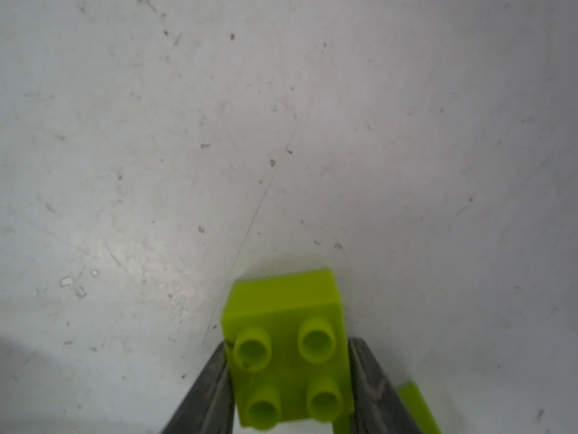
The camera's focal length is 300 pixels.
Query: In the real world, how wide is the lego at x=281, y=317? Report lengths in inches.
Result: Just about 1.3 in.
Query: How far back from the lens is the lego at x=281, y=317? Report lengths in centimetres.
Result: Depth: 7.7 cm.
